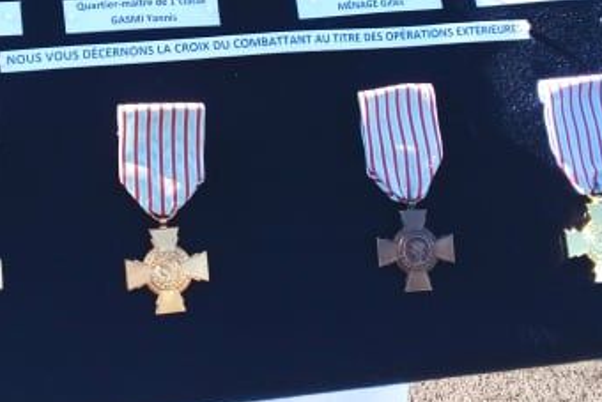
Depth to the name label at (255, 46), please. Use cm.
=> 75.9 cm
how far away is the spot at pixel (537, 117) from the camera in this shot
Use cm.
=> 77.9 cm
Could you estimate how far the spot at pixel (586, 75) is from the camera? Use cm.
=> 78.8 cm
Estimate the distance that separates the spot at pixel (466, 337) and the name label at (255, 46). Use cm.
=> 14.4 cm
How far back from the lens is the spot at pixel (466, 337)? Use cm.
=> 76.5 cm
Let me know the depth of the spot at pixel (183, 286). Use cm.
=> 74.3 cm
